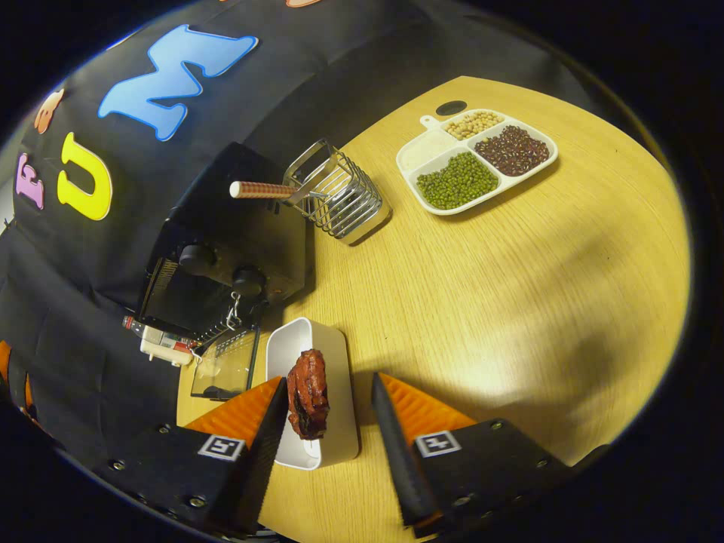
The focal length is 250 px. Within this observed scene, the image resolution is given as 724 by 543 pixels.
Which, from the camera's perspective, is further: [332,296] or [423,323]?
[332,296]

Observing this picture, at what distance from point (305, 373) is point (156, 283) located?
0.282 m

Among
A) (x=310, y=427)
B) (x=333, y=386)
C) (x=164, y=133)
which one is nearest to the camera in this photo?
(x=310, y=427)

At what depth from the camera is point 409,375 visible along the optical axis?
0.158m

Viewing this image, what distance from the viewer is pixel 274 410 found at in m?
0.096

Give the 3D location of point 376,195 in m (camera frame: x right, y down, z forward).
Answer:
(0.017, -0.090, 0.244)

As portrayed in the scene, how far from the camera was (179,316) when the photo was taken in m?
0.334

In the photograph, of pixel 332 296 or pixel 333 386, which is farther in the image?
pixel 332 296

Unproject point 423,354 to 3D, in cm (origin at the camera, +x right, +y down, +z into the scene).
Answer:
(4.6, 6.7, 16.2)

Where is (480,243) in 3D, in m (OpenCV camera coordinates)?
(0.094, -0.025, 0.172)

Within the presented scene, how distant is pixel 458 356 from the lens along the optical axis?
0.143 m

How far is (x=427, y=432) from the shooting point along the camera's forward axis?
0.076m

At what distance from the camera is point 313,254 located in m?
0.333

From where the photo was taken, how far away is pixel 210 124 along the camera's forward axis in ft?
1.114

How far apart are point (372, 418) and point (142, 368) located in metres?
1.086

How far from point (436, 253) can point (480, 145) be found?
13.7cm

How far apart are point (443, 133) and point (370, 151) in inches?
6.28

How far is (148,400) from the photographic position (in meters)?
0.671

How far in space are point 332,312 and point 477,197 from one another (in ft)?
0.619

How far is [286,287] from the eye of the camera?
273mm

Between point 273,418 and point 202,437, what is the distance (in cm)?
4.3

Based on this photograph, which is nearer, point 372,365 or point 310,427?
point 310,427

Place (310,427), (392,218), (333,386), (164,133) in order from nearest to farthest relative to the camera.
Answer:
1. (310,427)
2. (333,386)
3. (392,218)
4. (164,133)
